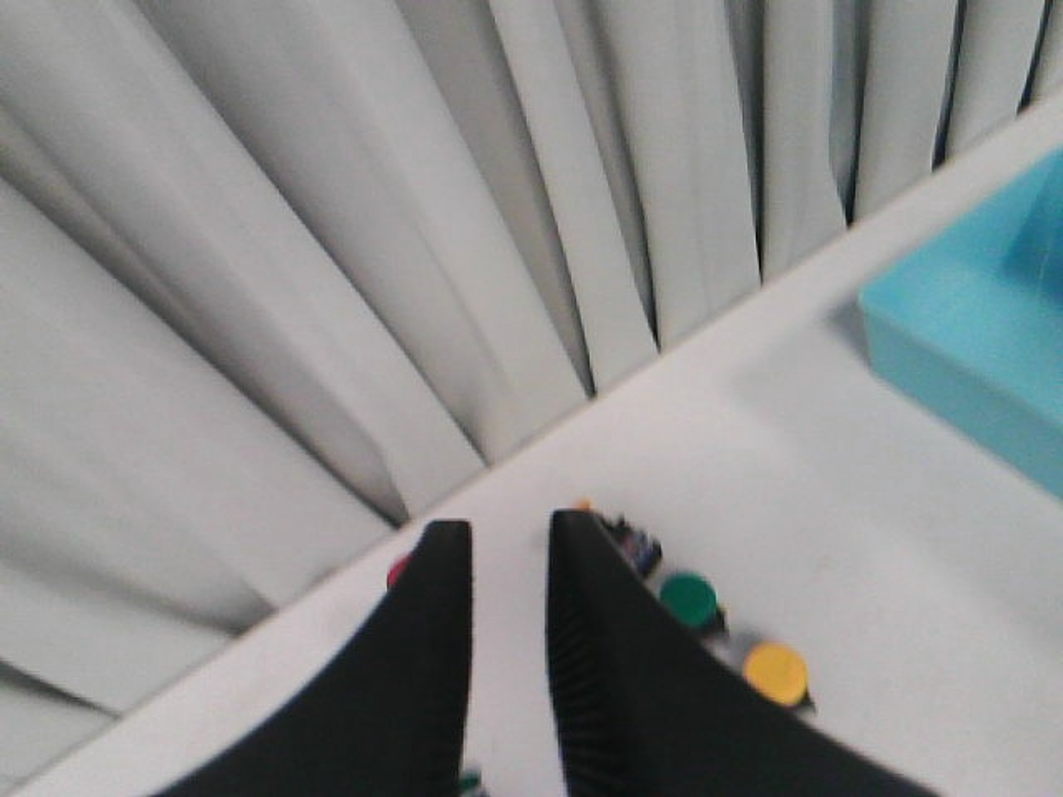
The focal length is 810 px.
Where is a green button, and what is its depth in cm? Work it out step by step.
Location: (688, 596)
Edge pixels: (669, 577), (710, 618)
Size in pixels = sqrt((710 - 669)^2 + (618 - 577)^2) = 58 px
Physical size: about 3.8 cm
Distance = focal length * physical size / size in pixels = 810 * 3.8 / 58 = 53.1 cm
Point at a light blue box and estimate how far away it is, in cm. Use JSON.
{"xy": [965, 316], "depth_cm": 71.2}
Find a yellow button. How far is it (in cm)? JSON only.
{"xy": [776, 671], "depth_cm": 51.4}
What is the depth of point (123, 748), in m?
0.71
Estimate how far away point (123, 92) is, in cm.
38.8
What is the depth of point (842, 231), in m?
0.83
